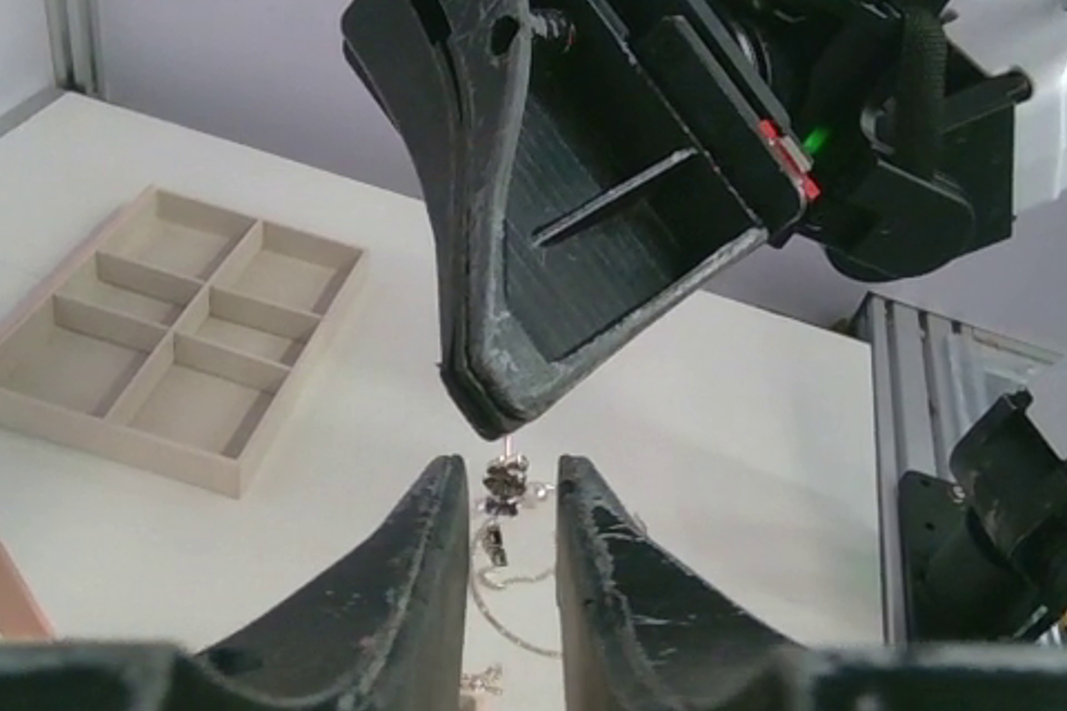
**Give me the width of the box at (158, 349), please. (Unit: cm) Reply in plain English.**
The breadth of the box at (158, 349) is about 17.7 centimetres.

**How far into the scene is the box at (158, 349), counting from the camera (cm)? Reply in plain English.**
Looking through the camera, the box at (158, 349) is about 57.0 centimetres away.

